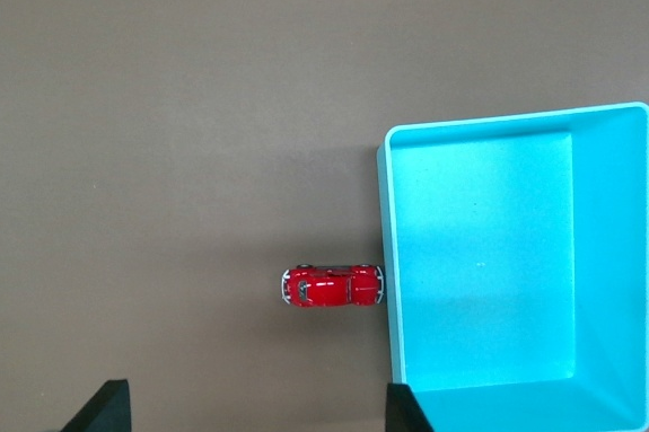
Question: For the slowest grab of the box located at [491, 256], should the gripper parked at the left or right edge of the picture be used?
Answer: Left.

Question: To push the box located at [491, 256] off the nearer of the photo's left and right edges, which side of it do I poke, right or left?
Answer: Left.

